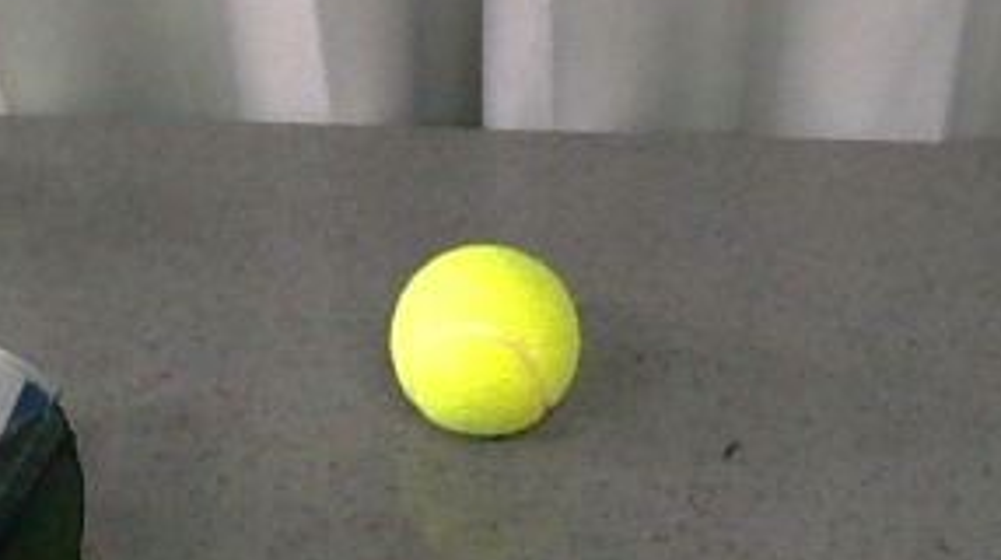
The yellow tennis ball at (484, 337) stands 0.067m high.
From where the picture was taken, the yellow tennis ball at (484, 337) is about 0.472m away.
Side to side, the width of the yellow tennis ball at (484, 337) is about 0.065m.
